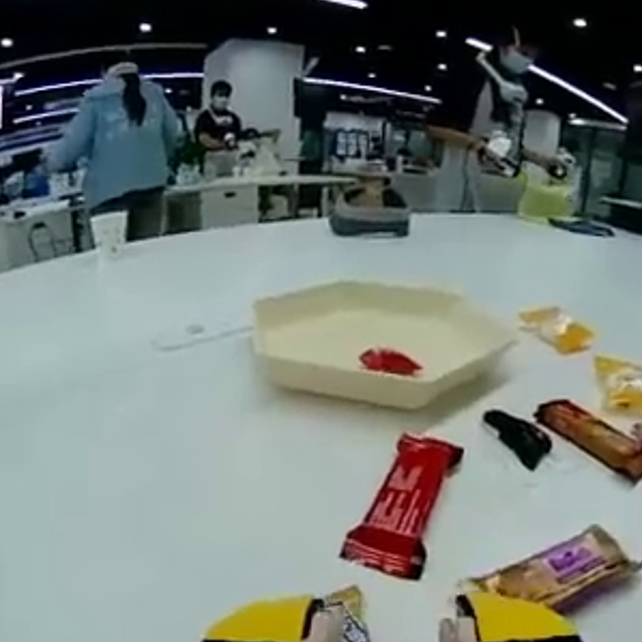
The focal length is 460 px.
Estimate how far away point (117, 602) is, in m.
0.143
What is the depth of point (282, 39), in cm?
436.2
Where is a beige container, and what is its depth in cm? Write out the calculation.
Position in the image: (312, 331)
Endpoints: (254, 332), (499, 357)
Size in pixels = √((499 - 254)² + (357 - 332)²) = 246 px
True size ≈ 19.3 cm
Distance = focal length · true size / size in pixels = 460 · 19.3 / 246 = 36.1 cm
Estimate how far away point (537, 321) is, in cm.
45.8
